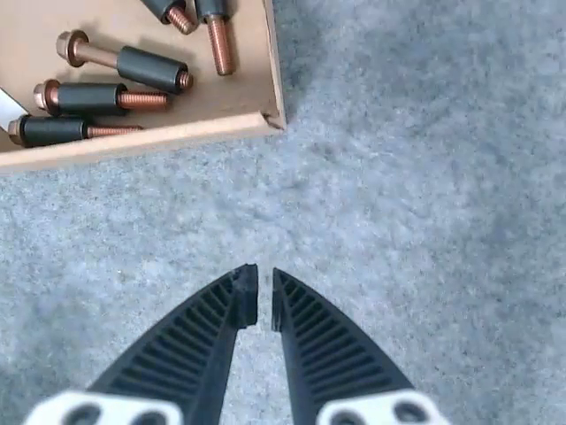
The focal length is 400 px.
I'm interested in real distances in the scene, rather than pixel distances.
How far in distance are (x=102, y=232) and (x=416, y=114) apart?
20.3 cm

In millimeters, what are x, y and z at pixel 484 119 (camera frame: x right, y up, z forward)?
(107, 51, 222)

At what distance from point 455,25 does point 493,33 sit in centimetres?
2.1

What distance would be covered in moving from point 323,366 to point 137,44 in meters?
0.216

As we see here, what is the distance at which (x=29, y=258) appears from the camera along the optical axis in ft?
0.849

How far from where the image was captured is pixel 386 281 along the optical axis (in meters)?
0.241

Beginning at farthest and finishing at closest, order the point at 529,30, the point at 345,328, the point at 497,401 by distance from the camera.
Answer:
the point at 497,401 → the point at 529,30 → the point at 345,328

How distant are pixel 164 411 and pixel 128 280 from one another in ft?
0.648

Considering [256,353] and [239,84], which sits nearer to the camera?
[239,84]

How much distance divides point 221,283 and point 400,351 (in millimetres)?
167

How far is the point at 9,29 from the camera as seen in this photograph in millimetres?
237

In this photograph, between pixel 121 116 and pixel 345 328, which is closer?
pixel 345 328

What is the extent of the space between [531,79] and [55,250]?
0.300 m

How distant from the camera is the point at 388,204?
0.233m

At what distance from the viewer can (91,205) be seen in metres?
0.250

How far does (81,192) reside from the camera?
0.249 metres

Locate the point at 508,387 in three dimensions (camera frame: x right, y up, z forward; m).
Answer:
(0.132, -0.106, 0.243)

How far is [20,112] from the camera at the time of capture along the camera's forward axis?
0.243m

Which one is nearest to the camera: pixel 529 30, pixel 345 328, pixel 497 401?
pixel 345 328

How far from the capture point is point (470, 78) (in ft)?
0.721

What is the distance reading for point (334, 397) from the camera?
0.083 m

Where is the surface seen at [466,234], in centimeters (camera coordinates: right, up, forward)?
(10.2, -1.3, 23.2)

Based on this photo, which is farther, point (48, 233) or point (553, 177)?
point (48, 233)
